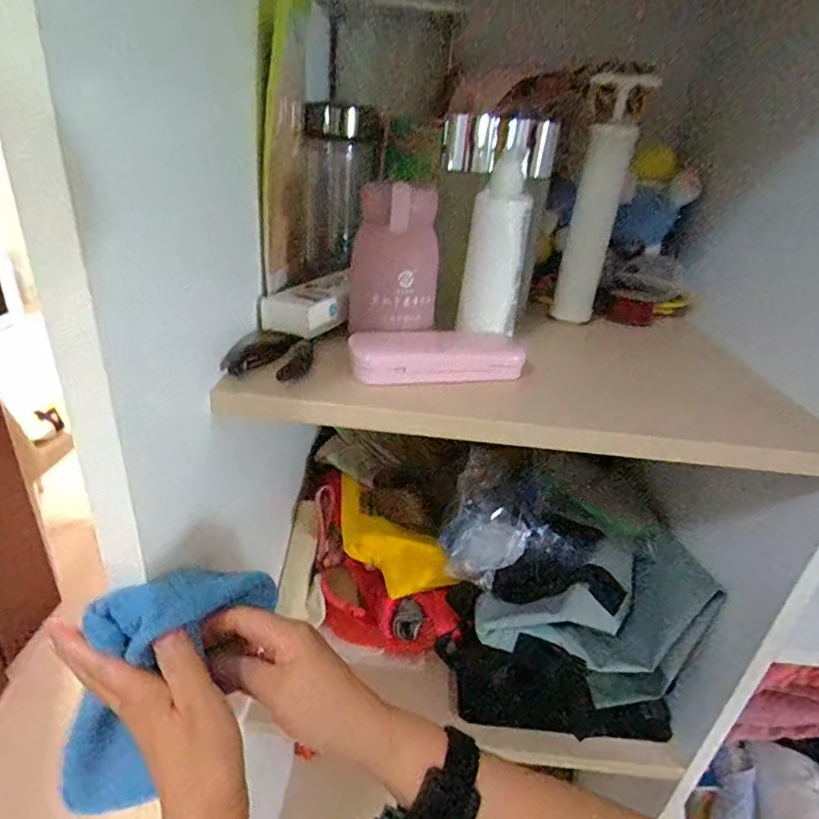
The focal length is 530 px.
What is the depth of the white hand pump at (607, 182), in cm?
53.8
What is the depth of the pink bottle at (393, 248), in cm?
43.7
